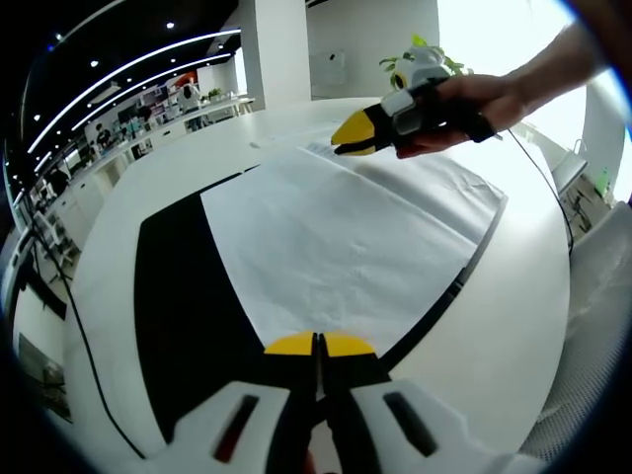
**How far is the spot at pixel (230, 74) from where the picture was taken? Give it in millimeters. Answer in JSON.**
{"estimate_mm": 4600}

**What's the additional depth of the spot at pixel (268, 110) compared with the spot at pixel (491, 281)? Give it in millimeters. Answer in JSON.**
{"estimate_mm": 693}

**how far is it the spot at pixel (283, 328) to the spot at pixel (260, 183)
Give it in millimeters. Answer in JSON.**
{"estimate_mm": 201}

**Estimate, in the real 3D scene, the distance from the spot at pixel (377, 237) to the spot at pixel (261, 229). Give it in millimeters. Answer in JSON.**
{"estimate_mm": 110}

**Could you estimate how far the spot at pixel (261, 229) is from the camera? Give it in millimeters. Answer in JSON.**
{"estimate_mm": 198}

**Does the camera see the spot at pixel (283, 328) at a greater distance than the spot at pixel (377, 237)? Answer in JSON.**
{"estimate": false}

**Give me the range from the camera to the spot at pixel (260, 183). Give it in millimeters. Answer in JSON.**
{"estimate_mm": 267}

